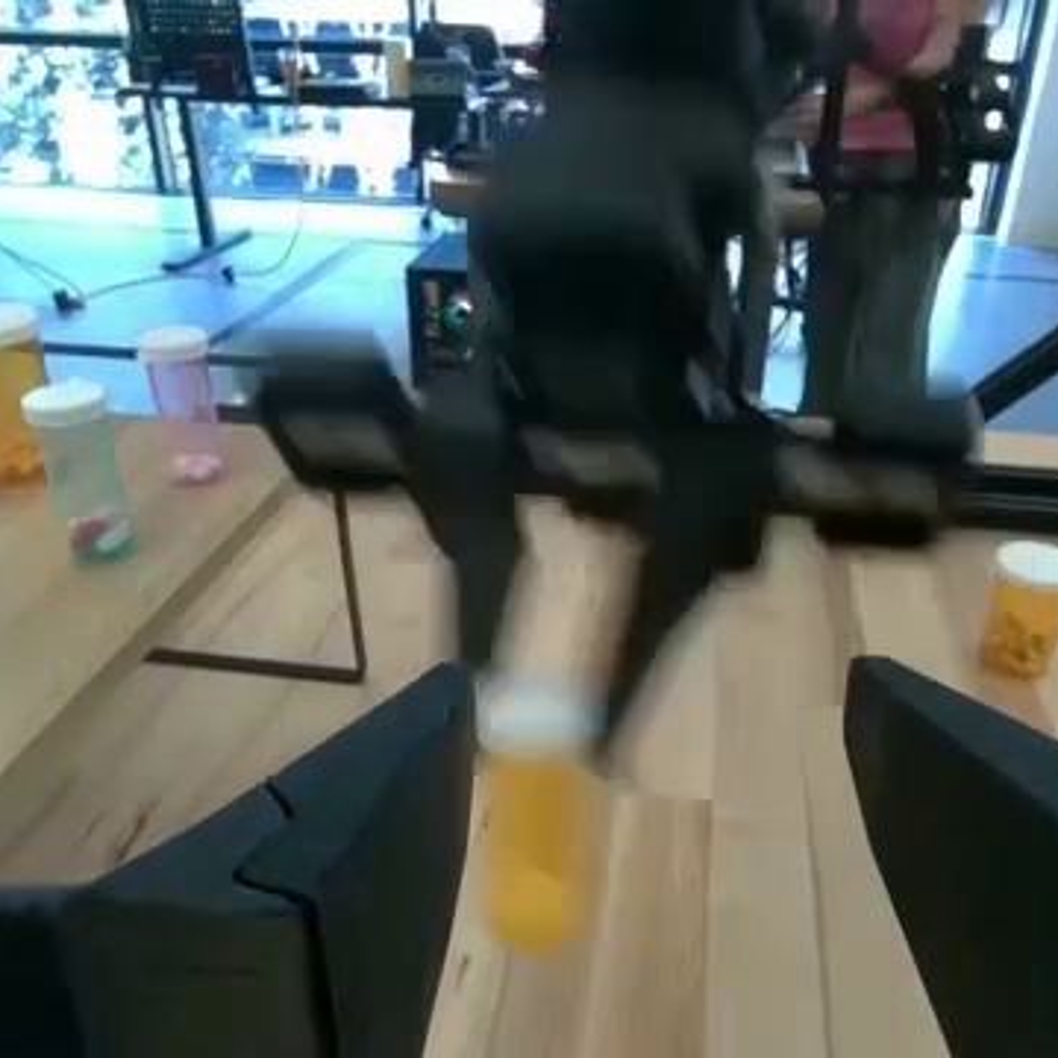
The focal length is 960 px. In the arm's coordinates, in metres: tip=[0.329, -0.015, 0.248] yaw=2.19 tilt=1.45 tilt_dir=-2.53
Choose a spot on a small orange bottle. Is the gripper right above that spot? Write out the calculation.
Small orange bottle: pixel (533, 721)
Going straight down, the gripper lands: below the picture
Offset right in the picture ≈ -0.015 m
Offset up in the picture ≈ 0.075 m
Picture right, in the arm's axes = (cos(yaw), sin(yaw)) = (cos(2.19), sin(2.19)) = (-0.580, 0.814)
Picture up, in the arm's axes = (-sin(yaw), cos(yaw)) = (-0.814, -0.580)
Move = offset right × picture right + offset up × picture up = -0.015 × (-0.580, 0.814) + 0.075 × (-0.814, -0.580) = (-0.052, -0.056) m
Target = tip + move = (0.329, -0.015) + (-0.052, -0.056) = (0.277, -0.071) m
Distance to move = √((-0.052)² + (-0.056)²) = 0.076 m
Lined up (within 0.02 m)? 0.076 ≥ 0.02, so no
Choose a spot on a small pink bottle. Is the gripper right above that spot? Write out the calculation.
Small pink bottle: pixel (171, 351)
Going straight down, the gripper lands: below the picture
Offset right in the picture ≈ -0.167 m
Offset up in the picture ≈ 0.282 m
Picture right, in the arm's axes = (cos(yaw), sin(yaw)) = (cos(2.19), sin(2.19)) = (-0.580, 0.814)
Picture up, in the arm's axes = (-sin(yaw), cos(yaw)) = (-0.814, -0.580)
Move = offset right × picture right + offset up × picture up = -0.167 × (-0.580, 0.814) + 0.282 × (-0.814, -0.580) = (-0.133, -0.299) m
Target = tip + move = (0.329, -0.015) + (-0.133, -0.299) = (0.196, -0.314) m
Distance to move = √((-0.133)² + (-0.299)²) = 0.327 m
Lined up (within 0.02 m)? 0.327 ≥ 0.02, so no
